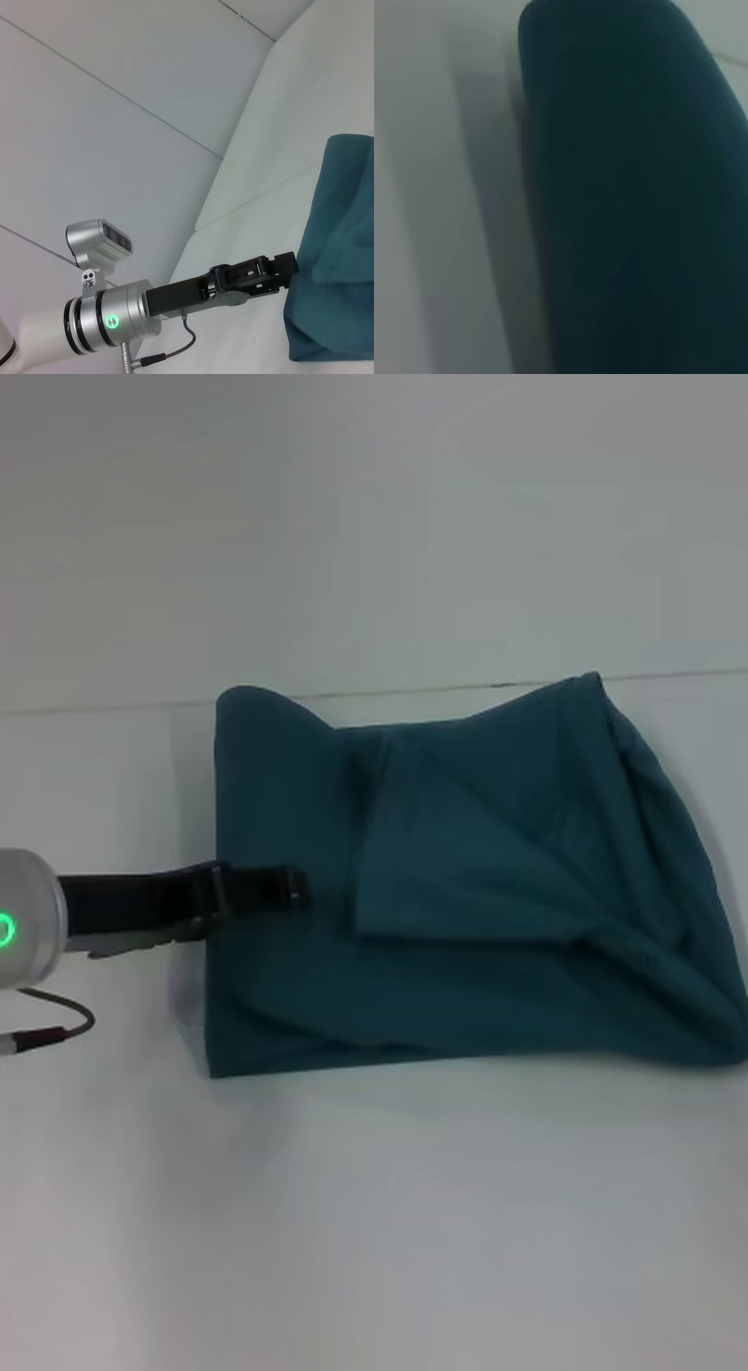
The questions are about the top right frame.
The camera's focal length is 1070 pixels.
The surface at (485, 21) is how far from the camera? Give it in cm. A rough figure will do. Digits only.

30

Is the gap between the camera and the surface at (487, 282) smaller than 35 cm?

yes

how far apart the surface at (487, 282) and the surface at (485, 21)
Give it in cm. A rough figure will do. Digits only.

9

